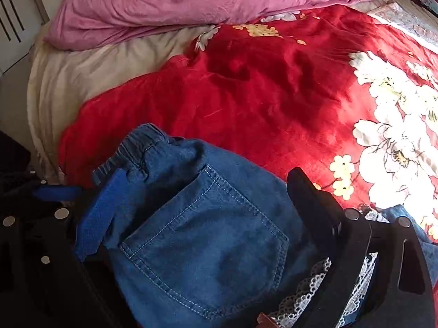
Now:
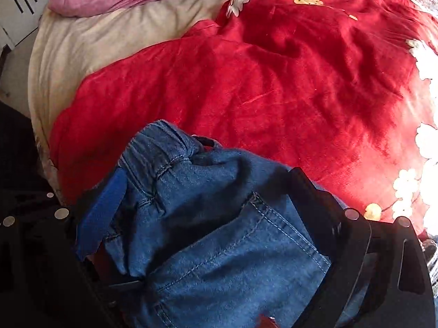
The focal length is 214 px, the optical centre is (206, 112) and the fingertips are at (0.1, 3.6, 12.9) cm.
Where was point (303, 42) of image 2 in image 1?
[253, 67]
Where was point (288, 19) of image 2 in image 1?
[242, 50]
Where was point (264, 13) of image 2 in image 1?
[223, 46]
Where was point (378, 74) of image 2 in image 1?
[315, 86]
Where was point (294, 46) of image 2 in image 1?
[246, 71]
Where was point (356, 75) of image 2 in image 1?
[296, 88]
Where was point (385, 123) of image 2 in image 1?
[321, 122]
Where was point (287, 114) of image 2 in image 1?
[238, 122]
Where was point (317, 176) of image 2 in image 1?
[261, 163]
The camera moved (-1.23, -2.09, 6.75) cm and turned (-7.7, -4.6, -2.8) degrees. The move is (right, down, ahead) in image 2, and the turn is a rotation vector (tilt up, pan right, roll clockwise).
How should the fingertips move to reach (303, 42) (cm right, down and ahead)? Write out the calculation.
Match in image 1: (253, 67)
Lens distortion: too large to triangulate
Depth by eye ≈ 20.4 cm
Right of the camera ≈ 10.5 cm
Down from the camera ≈ -7.5 cm
From the fingertips = (right, down, depth) - fingertips = (10.5, -7.5, 20.4) - (0.1, 3.6, 12.9) = (10.4, -11.1, 7.5) cm
Between the fingers? no
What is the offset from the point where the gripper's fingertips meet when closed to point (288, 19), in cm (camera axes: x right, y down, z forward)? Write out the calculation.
Match in image 1: (242, 50)
Lens distortion: too large to triangulate
Depth by eye ≈ 21.2 cm
Right of the camera ≈ 9.2 cm
Down from the camera ≈ -10.4 cm
From the fingertips = (right, down, depth) - fingertips = (9.2, -10.4, 21.2) - (0.1, 3.6, 12.9) = (9.1, -14.0, 8.3) cm
Between the fingers? no
